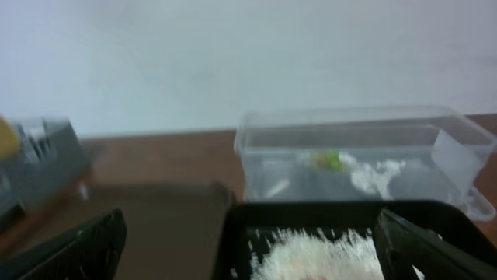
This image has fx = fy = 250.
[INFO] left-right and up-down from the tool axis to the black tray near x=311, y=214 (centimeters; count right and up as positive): [8, -15]
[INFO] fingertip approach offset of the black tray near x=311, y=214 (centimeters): 18
